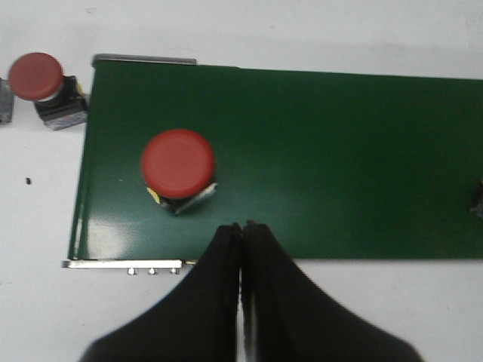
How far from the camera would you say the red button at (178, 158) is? 222 mm.
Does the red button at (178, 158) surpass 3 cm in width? Yes.
